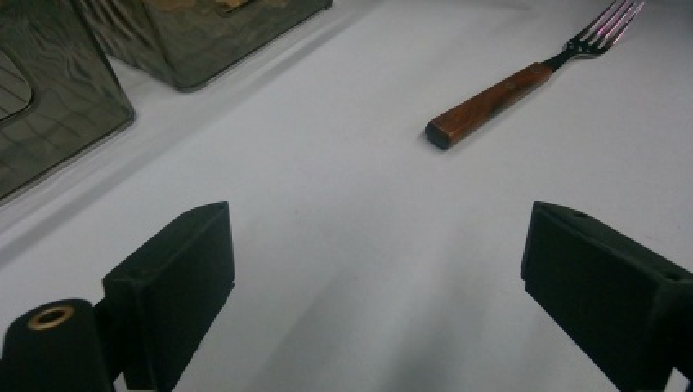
The fork near (525, 84): less than 50 centimetres from camera?
Answer: yes
Pixel (95, 203): less than 40 centimetres from camera?
Answer: yes
Pixel (417, 265): less than 25 centimetres from camera?
Answer: yes
Pixel (463, 105): less than 40 centimetres from camera?
Answer: yes
Pixel (102, 159): less than 30 centimetres from camera?
Answer: yes
Pixel (203, 53): less than 9 centimetres from camera?
Answer: no
Find the distance between pixel (62, 147) and the camera. Report lengths in centimeters. Digits only.
Answer: 16.5
Camera distance of pixel (324, 209)? Report lengths in centimeters. Digits only.
Answer: 15.5
